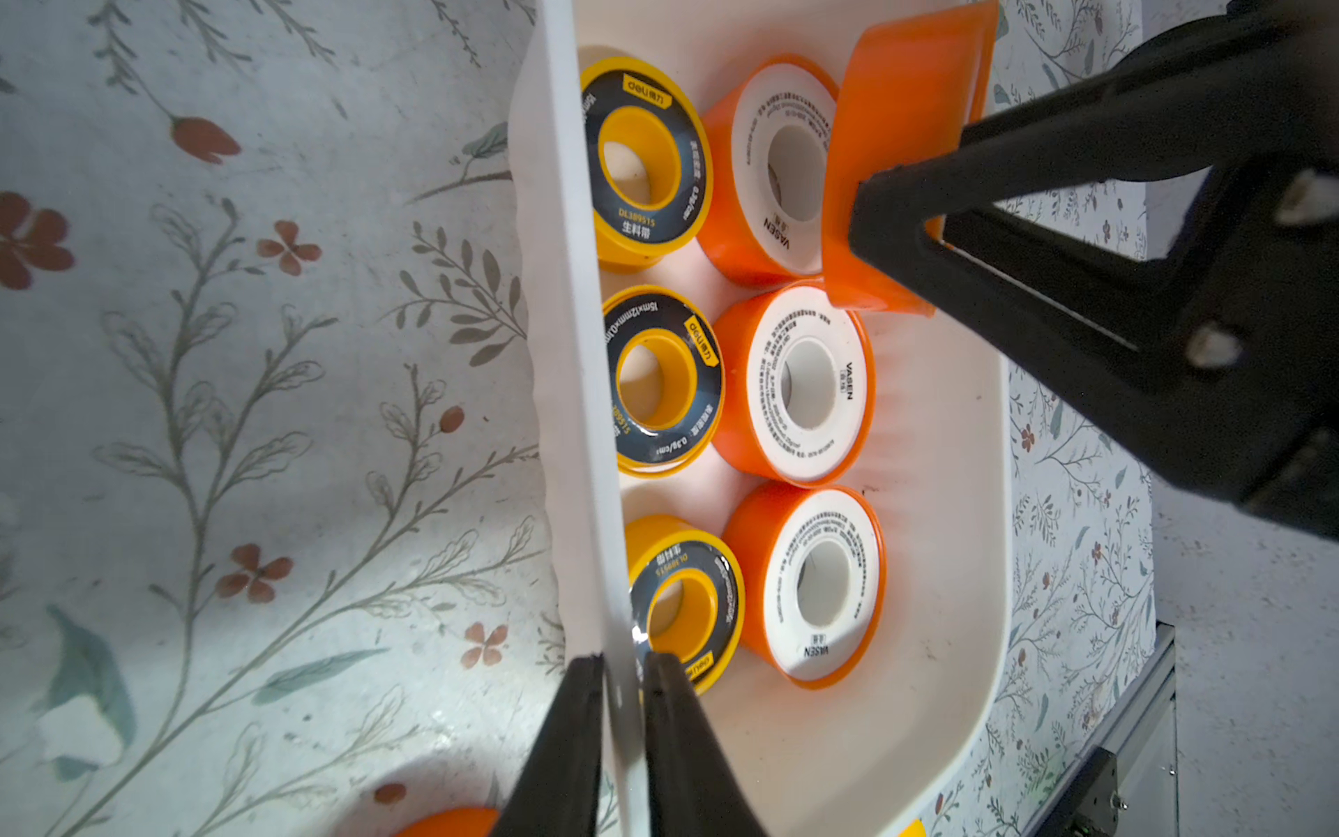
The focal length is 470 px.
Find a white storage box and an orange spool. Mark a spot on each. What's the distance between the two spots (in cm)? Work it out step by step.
White storage box: pixel (844, 757), depth: about 15.3 cm
Orange spool: pixel (806, 538), depth: about 16.2 cm
Offset across the image: about 6.5 cm
Depth offset = 16.2 - 15.3 = 0.9 cm
Total distance = sqrt(offset across the image^2 + depth offset^2) = sqrt(6.5^2 + 0.9^2) = 6.6 cm
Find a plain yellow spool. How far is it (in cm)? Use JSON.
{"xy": [639, 109], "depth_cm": 13.1}
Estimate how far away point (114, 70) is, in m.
0.10
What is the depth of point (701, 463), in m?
0.17
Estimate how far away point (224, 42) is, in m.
0.11
